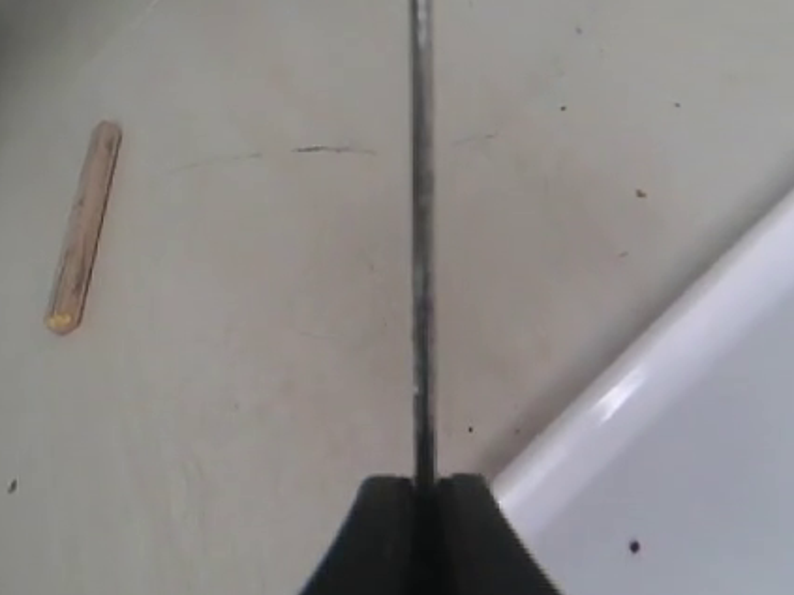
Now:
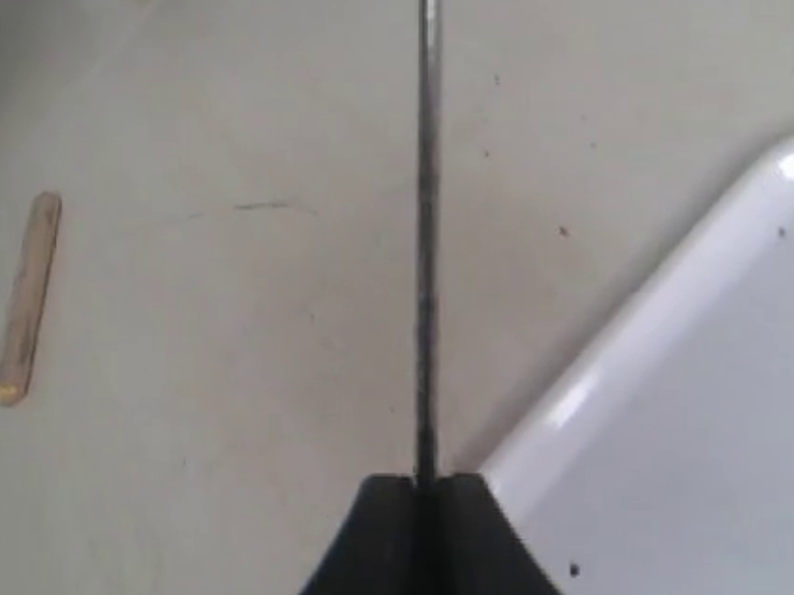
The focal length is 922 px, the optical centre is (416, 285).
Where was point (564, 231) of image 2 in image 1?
[641, 194]
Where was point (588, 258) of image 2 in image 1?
[664, 224]
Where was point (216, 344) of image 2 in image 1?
[270, 287]
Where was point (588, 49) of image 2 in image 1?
[676, 4]
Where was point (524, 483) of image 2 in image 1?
[584, 452]
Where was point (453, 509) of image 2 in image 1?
on the gripper
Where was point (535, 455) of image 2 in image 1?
[598, 425]
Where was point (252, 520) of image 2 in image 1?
[299, 467]
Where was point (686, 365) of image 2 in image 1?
[765, 343]
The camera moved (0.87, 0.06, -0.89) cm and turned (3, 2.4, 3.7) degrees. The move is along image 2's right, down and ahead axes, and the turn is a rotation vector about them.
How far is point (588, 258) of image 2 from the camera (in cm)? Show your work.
Same point in image 1: (664, 224)
Lens distortion: small
With the camera's turn undone = (664, 224) rotated by (-3, -2.4, -3.7) degrees = (620, 258)
Shift in x = 620 - 588 = 32 px
Pixels from centre = 620 - 416 = 204 px
Depth = (focal length * move right - pixels from centre * move ahead) / shift = (922 * 0.87 - 204 * (-0.89)) / 32 = (802.14 - (-181.56)) / 32 = 983.7 / 32 = 30.7 cm
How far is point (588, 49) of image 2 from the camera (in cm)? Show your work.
Same point in image 1: (676, 4)
Lens distortion: small
With the camera's turn undone = (676, 4) rotated by (-3, -2.4, -3.7) degrees = (615, 44)
Shift in x = 615 - 588 = 27 px
Pixels from centre = 615 - 416 = 199 px
Depth = (focal length * move right - pixels from centre * move ahead) / shift = (922 * 0.87 - 199 * (-0.89)) / 27 = (802.14 - (-177.11)) / 27 = 979.25 / 27 = 36.3 cm
